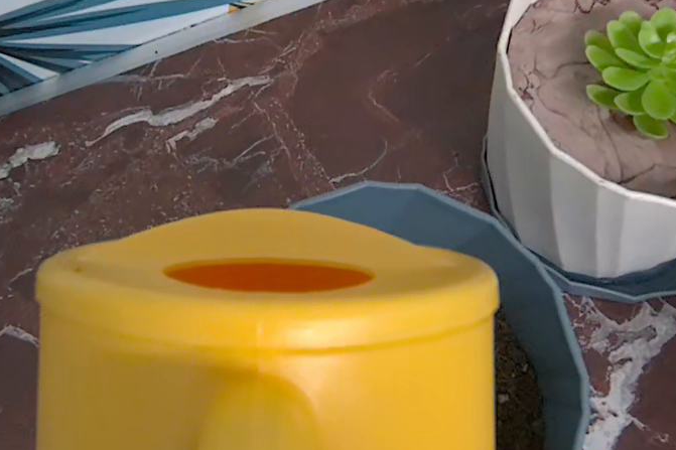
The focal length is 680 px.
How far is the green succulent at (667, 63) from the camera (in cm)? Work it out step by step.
Physical span ≈ 5.4 cm
Opposite edges: (666, 9), (669, 125)
Span in pixels = √((669 - 666)² + (125 - 9)²) = 116 px
Distance = focal length · physical span / span in pixels = 680 · 5.4 / 116 = 31.7 cm
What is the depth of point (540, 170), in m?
0.317
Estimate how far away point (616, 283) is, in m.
0.359
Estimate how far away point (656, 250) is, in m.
0.320
